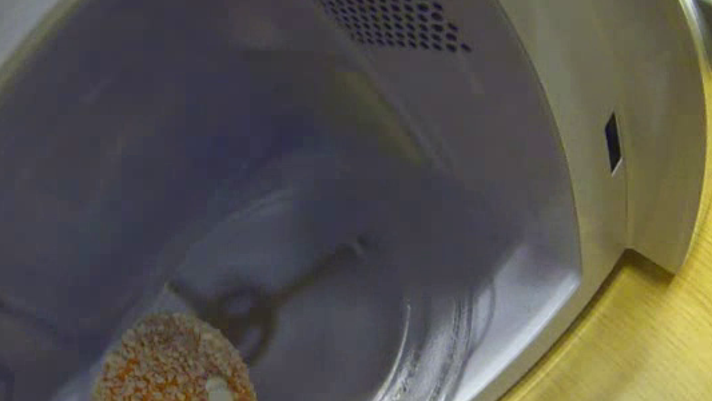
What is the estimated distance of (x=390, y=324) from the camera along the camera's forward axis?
17.6cm

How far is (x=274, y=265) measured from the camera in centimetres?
22.6

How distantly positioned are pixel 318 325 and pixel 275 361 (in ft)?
0.092

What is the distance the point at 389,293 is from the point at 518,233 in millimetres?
66

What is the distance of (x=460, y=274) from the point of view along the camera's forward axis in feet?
0.583

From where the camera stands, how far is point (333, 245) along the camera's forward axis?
0.219 metres

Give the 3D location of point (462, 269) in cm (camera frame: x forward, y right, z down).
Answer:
(17.8, 4.7, 3.0)

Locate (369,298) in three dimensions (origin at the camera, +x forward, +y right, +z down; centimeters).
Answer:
(18.9, 0.7, 4.9)

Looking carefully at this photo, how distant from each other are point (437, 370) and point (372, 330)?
3.7 cm

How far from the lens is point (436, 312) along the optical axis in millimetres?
171

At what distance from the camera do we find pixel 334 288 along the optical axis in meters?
0.201

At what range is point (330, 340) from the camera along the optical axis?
183 millimetres

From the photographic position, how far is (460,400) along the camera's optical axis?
0.471 ft

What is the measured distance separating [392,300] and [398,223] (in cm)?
4.3

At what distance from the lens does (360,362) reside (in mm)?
169

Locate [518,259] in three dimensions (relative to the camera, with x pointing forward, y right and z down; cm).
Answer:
(16.9, 7.0, 2.3)

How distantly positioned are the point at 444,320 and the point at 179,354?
107 millimetres
